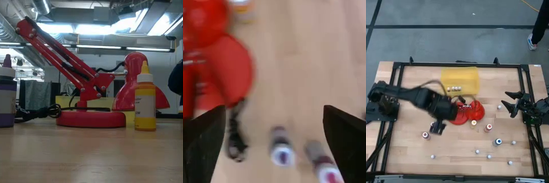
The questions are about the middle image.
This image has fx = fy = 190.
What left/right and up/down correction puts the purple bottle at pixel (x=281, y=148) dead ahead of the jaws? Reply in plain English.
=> Move the gripper 0.9 inches to the right and 4.7 inches down.
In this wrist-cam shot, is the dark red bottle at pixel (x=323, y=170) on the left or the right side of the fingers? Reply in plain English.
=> Right, as far as I can tell.
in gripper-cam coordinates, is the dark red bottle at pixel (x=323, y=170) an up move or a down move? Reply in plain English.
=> In the picture, down.
